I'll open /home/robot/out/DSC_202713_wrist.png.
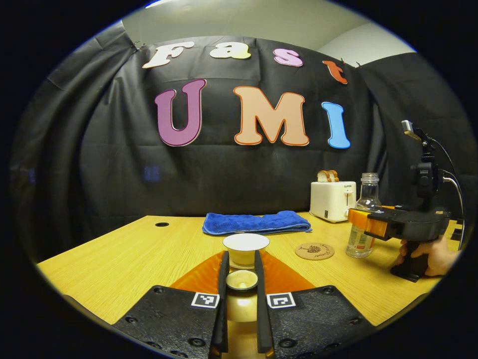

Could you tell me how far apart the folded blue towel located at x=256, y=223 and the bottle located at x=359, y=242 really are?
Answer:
29.9 centimeters
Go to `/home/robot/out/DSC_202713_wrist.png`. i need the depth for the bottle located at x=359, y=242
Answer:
21.8 centimeters
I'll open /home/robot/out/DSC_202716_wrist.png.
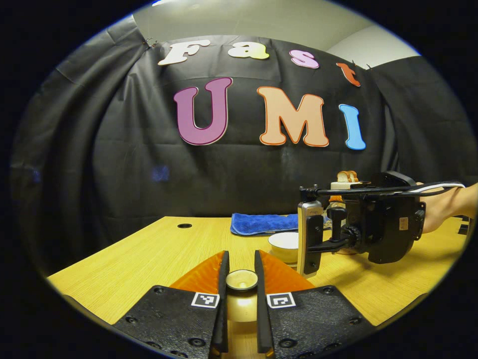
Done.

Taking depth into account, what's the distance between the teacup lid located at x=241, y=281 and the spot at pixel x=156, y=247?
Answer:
32.4 centimeters
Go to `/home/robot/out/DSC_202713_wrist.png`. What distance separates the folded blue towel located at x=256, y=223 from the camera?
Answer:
45.7 centimeters
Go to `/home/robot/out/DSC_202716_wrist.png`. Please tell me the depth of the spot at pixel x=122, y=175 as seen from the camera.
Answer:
54.3 centimeters
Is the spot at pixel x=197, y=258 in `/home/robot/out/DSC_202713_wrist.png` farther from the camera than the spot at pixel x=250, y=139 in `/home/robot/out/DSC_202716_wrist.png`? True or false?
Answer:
false
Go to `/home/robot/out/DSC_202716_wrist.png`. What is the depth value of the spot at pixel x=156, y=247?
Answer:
32.2 centimeters
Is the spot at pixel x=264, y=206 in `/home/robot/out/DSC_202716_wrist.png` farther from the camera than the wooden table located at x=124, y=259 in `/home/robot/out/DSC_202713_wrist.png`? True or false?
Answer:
true
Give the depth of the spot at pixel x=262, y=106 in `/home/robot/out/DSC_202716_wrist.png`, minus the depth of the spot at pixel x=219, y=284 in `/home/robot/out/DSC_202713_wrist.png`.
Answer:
53.6 centimeters
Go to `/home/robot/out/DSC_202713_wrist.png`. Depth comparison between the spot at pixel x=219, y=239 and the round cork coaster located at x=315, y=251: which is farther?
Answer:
the spot at pixel x=219, y=239
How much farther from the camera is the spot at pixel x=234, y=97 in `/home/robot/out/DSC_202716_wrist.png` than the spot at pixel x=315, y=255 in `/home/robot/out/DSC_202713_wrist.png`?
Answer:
33.6 centimeters
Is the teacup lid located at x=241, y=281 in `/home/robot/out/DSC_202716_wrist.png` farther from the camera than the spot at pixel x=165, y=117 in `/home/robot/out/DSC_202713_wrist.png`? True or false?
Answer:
false
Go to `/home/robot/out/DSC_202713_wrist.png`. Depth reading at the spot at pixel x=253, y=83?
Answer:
62.4 centimeters
